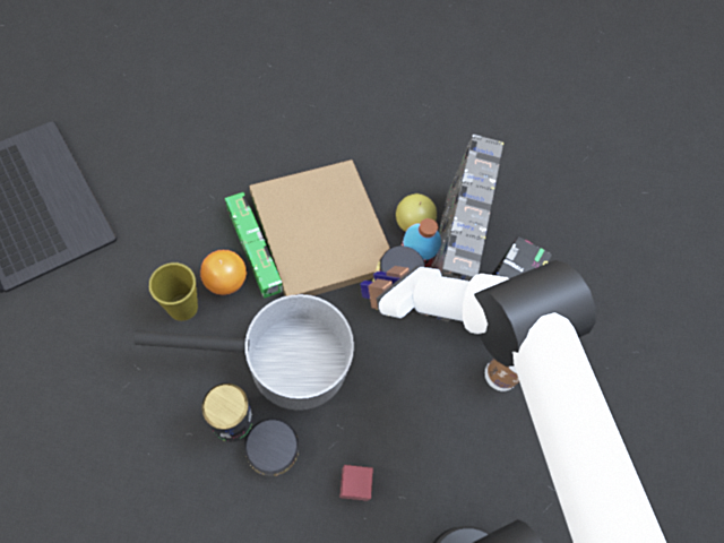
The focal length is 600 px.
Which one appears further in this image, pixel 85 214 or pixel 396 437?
pixel 85 214

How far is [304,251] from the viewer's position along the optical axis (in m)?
1.080

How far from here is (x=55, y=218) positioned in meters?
1.077

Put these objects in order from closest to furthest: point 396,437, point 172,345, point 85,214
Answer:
point 172,345 → point 396,437 → point 85,214

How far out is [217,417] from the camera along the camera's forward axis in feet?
2.786

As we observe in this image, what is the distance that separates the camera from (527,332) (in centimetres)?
65.8

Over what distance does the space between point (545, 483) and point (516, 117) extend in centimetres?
75.1

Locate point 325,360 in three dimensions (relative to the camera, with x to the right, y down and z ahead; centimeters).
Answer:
(-6.3, 15.3, 102.4)

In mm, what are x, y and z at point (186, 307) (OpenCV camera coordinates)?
(-289, 59, 971)

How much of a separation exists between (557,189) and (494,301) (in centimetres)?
64.5

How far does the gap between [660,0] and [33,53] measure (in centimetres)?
147.7

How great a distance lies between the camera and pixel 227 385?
2.858ft

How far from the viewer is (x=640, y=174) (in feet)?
4.167

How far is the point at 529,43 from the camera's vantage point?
1404 millimetres

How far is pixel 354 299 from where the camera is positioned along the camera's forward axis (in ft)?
3.553

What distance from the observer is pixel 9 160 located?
1.119 metres

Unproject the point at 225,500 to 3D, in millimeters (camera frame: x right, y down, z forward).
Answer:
(-211, 355, 916)

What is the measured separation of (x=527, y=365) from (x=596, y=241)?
0.634 meters

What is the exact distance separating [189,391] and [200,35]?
80.3cm

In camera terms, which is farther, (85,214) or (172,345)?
(85,214)

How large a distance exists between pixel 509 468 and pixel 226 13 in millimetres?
1128

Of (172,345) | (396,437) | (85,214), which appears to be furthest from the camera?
(85,214)
